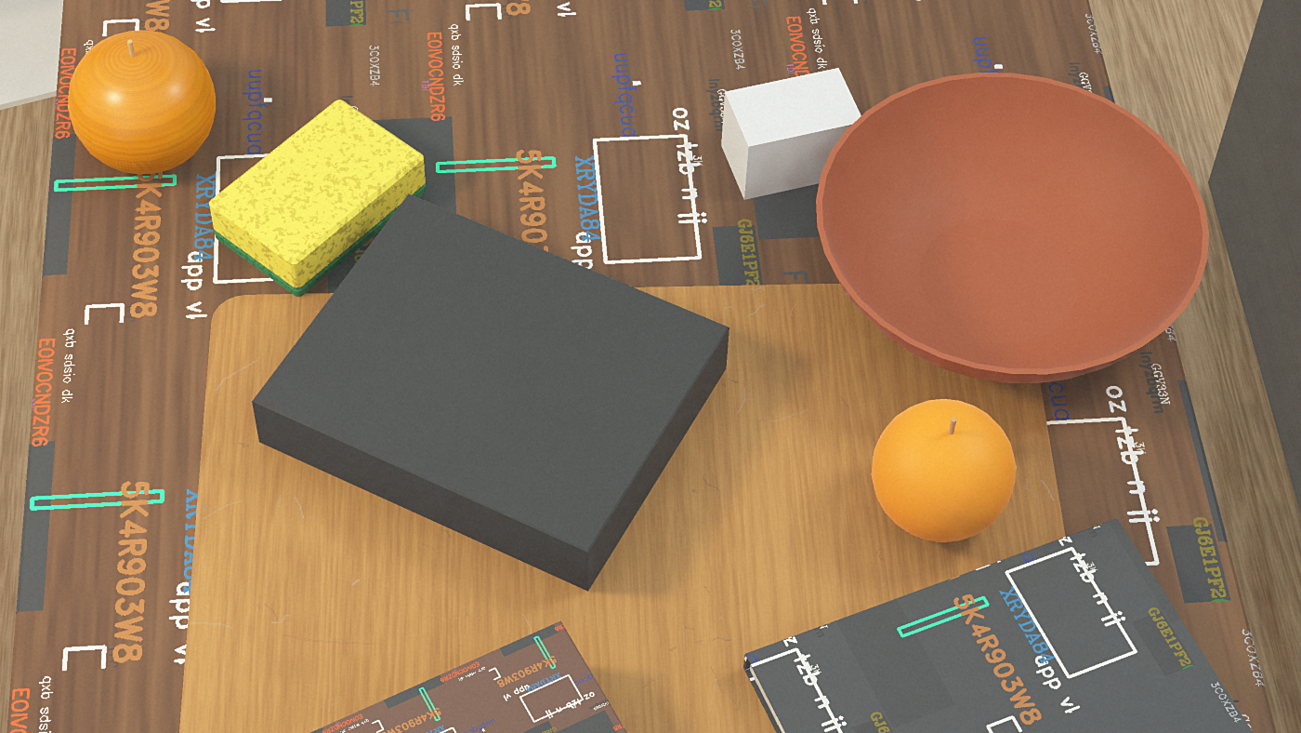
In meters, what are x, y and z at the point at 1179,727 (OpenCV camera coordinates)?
(0.229, 0.156, 1.099)

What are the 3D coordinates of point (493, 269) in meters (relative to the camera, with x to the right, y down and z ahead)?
(-0.075, -0.047, 1.216)

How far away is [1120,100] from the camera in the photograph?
228.5cm

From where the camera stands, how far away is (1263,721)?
1118mm

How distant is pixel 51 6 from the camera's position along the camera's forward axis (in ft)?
7.604

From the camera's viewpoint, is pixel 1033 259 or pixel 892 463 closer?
pixel 892 463

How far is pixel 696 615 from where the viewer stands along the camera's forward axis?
114.3 cm

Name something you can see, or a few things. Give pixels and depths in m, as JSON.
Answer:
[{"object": "bowl", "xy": [1011, 226], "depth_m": 1.278}, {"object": "block", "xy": [785, 130], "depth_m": 1.265}]

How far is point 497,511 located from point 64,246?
28.6 centimetres

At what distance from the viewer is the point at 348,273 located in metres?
1.212

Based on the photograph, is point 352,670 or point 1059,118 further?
point 1059,118

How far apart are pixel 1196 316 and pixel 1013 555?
1.040 meters

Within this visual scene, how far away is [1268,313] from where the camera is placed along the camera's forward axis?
207.6cm

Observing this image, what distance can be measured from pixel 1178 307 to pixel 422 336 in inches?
13.96

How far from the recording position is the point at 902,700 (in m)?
1.104

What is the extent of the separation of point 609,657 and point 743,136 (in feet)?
0.935

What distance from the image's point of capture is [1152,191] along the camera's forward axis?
1.255 m

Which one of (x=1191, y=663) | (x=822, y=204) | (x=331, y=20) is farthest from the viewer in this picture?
(x=331, y=20)
